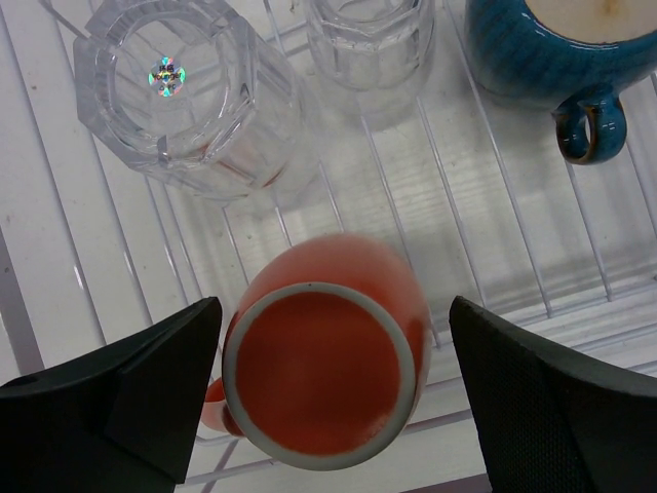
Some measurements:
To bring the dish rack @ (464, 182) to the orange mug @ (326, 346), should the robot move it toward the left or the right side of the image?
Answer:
left
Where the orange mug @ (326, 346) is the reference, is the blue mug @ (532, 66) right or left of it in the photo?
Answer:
right
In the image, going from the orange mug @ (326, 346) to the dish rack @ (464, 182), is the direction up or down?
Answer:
up
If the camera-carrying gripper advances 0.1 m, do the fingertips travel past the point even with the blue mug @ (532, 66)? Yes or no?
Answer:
yes
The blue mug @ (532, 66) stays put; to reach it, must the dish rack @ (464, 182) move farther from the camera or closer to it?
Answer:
closer
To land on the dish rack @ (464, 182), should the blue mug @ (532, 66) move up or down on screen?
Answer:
down
